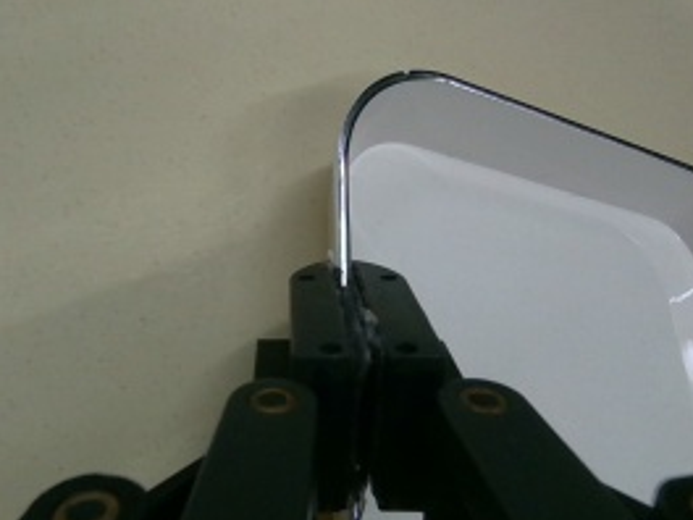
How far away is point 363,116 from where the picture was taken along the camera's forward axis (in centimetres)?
12.8

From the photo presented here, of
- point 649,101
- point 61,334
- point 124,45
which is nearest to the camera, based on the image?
point 61,334

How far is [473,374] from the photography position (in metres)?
0.125

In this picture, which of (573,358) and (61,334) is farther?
(573,358)

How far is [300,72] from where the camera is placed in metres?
0.147

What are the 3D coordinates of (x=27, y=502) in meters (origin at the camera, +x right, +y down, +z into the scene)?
(-0.054, 0.041, 0.091)

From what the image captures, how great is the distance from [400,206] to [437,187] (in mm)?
15

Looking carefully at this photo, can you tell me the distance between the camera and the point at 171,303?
113mm

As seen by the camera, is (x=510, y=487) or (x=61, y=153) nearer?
(x=510, y=487)

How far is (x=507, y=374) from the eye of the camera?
132 mm

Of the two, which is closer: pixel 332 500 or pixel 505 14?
pixel 332 500

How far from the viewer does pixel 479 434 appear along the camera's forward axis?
0.063 metres

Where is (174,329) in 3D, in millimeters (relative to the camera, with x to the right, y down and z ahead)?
(-35, 14, 112)

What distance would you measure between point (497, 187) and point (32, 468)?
0.410ft

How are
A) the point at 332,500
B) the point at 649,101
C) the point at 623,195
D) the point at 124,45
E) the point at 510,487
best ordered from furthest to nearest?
1. the point at 649,101
2. the point at 623,195
3. the point at 124,45
4. the point at 332,500
5. the point at 510,487

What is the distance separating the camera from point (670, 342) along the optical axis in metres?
0.172

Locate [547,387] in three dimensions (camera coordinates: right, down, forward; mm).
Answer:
(47, 30, 138)

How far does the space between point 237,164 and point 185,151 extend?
12mm

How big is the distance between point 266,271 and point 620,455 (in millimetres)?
99

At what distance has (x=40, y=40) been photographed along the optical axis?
116mm

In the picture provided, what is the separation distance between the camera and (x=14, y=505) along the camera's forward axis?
90mm

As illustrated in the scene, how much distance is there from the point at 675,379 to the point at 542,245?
2.29 inches

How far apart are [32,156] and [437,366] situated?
88mm
